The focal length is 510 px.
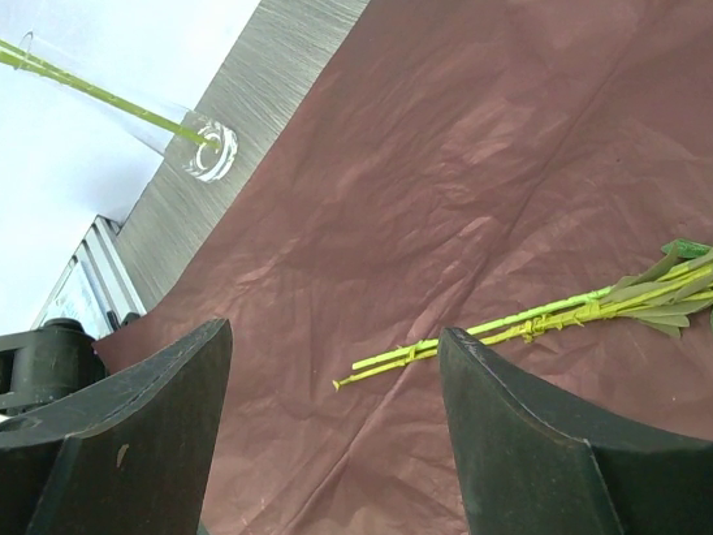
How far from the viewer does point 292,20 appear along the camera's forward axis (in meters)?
0.56

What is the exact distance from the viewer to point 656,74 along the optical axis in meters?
0.31

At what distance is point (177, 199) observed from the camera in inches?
23.94

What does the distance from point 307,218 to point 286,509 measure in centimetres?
24.2

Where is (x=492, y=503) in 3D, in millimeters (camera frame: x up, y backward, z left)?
(-46, -98, -26)

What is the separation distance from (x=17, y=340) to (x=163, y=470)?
0.43 metres

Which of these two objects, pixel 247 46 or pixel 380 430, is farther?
pixel 247 46

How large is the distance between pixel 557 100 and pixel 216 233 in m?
0.34

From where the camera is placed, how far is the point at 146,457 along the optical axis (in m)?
0.09

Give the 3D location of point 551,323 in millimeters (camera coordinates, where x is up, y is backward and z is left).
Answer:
(-33, -305, -116)

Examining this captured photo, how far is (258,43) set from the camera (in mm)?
592

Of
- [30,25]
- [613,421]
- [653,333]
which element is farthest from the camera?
[30,25]

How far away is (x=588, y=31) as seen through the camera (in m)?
0.34

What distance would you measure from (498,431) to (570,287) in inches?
9.39

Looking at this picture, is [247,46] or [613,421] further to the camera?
[247,46]

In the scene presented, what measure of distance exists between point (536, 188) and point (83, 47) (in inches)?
21.91

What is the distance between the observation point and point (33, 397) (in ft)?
1.35

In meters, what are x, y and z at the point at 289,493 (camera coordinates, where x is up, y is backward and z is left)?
(-0.174, -0.385, 0.051)

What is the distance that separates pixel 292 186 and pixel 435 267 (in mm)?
180

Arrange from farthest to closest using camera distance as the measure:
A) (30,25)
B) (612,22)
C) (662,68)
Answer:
(30,25), (612,22), (662,68)

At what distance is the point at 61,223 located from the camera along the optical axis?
2.319 feet

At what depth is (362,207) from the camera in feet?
1.40

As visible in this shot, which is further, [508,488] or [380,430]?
[380,430]
